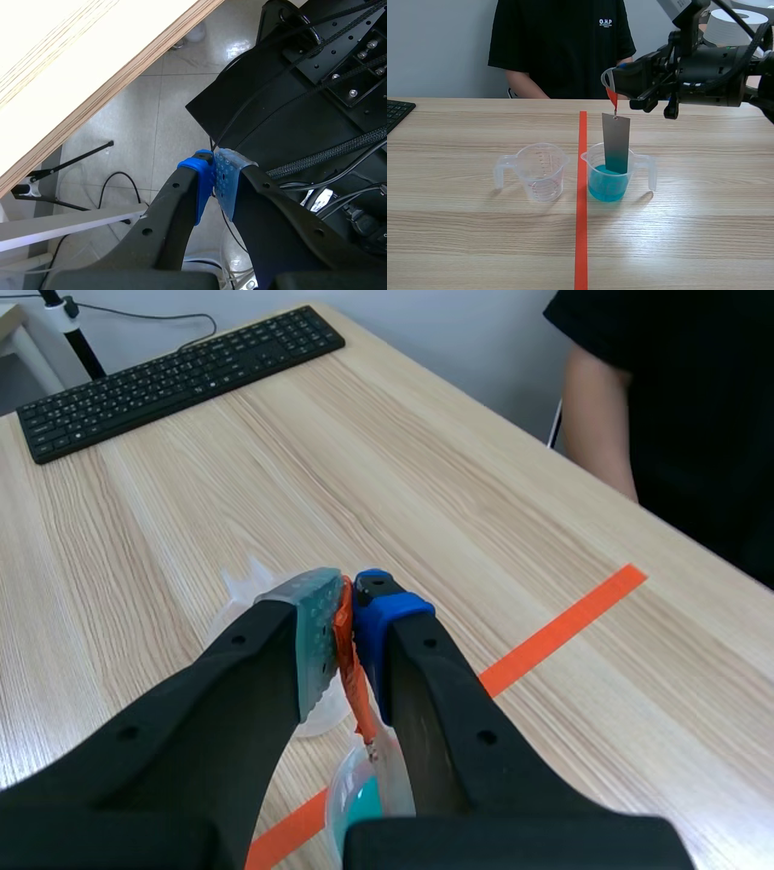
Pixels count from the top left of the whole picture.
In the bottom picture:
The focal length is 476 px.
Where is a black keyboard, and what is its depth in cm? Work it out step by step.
Pixel: (182, 372)
Opposite edges: (25, 438), (326, 321)
Apparent span = sqrt((326 - 25)**2 + (438 - 321)**2) = 323 px
True span ~ 42.2 cm
Distance = focal length * true span / apparent span = 476 * 42.2 / 323 = 62.2 cm
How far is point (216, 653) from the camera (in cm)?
8.5
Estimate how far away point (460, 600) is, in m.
0.403
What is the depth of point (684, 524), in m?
0.551
